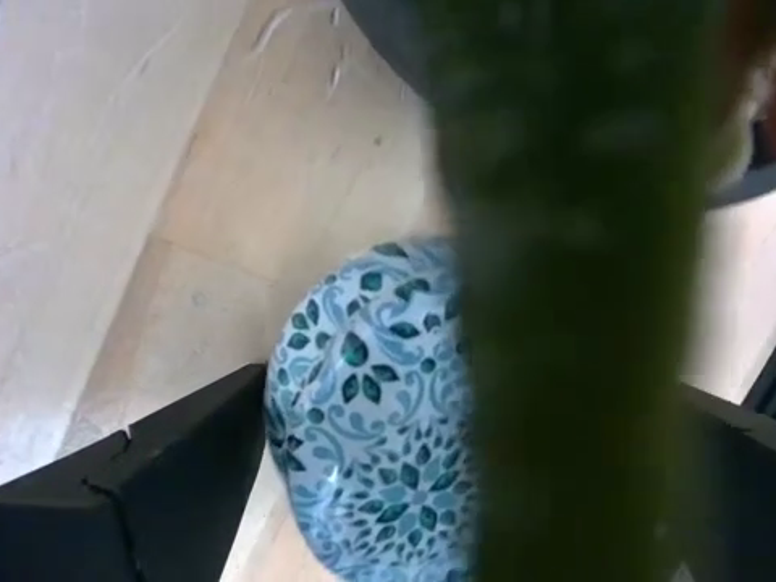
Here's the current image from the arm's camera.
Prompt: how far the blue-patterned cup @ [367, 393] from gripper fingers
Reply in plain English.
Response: The gap from the gripper tips to the blue-patterned cup @ [367, 393] is around 3.3cm.

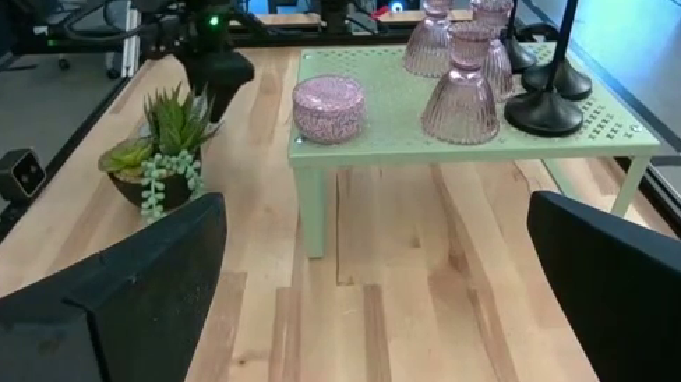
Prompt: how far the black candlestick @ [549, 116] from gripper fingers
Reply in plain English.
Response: The gap from the gripper tips to the black candlestick @ [549, 116] is around 33.7cm.

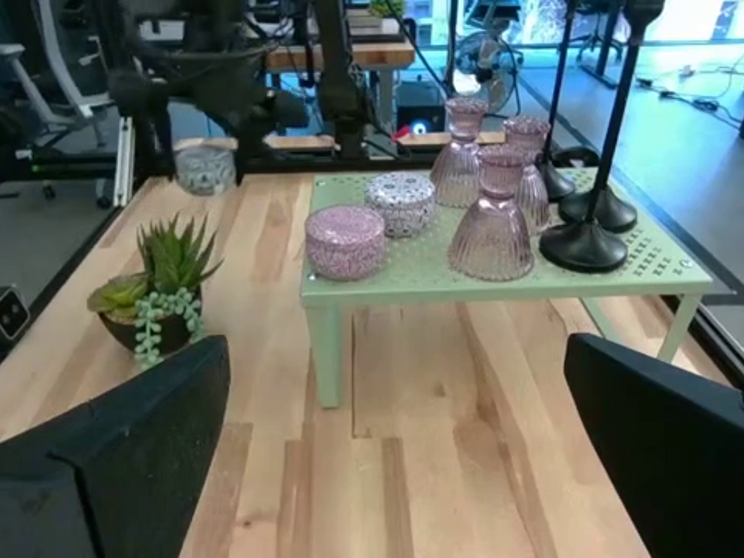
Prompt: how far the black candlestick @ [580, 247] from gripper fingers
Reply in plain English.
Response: The gap from the gripper tips to the black candlestick @ [580, 247] is around 33.6cm.

